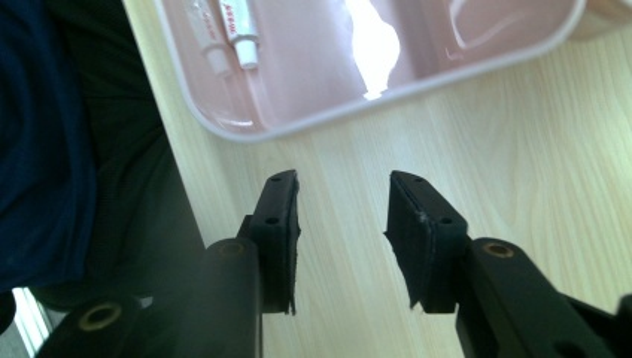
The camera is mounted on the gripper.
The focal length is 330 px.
- depth of the pink box at x=313, y=51: 9.7 inches
